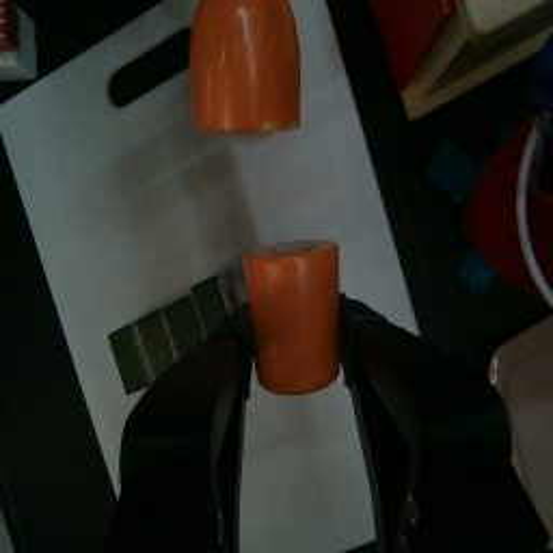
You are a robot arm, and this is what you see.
What's the depth of the spot at pixel (3, 245) in this frame?
About 27.9 cm

What's the distance between the spot at pixel (3, 245) and the spot at pixel (394, 109)?
About 32.3 cm

Find the distance between the spot at pixel (106, 430) and the camera.
About 27.4 cm

Using depth, how far is the spot at pixel (303, 214) from the spot at pixel (290, 441)?
About 13.1 cm

Taking 65 cm as the threshold, is the spot at pixel (290, 441) beyond it from the camera? Return a boolean.
False

